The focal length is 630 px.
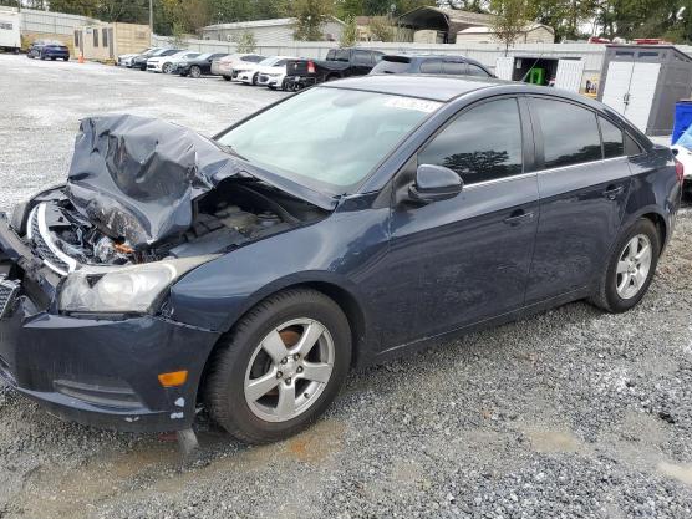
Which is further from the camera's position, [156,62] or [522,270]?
[156,62]

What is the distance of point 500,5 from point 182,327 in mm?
37995

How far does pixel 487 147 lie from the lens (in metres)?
3.54

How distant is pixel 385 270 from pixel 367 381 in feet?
2.69

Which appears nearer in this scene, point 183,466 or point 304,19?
point 183,466

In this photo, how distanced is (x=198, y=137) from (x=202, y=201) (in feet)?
1.32

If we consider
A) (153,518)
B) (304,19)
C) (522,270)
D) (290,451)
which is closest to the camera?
(153,518)

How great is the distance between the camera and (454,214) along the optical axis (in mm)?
3266

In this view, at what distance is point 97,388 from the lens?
2.51 meters

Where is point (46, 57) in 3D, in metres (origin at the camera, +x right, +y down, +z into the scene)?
(-19.75, -13.30, 40.93)

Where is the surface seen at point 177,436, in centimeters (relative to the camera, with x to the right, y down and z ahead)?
(-73, 76, 271)

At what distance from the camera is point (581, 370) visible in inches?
150

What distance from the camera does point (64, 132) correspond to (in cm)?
1171

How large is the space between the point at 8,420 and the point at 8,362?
48 centimetres

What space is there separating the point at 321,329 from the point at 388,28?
4412 cm

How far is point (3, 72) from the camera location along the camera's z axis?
25.0 m

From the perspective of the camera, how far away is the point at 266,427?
2840mm

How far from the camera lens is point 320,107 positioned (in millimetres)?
3884

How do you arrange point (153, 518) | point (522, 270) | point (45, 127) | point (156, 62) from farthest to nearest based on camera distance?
point (156, 62) → point (45, 127) → point (522, 270) → point (153, 518)

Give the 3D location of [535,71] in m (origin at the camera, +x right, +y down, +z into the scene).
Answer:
(6.87, -6.81, 22.71)

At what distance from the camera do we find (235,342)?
2609 millimetres

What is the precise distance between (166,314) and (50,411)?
665 mm

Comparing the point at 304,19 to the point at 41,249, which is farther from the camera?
the point at 304,19
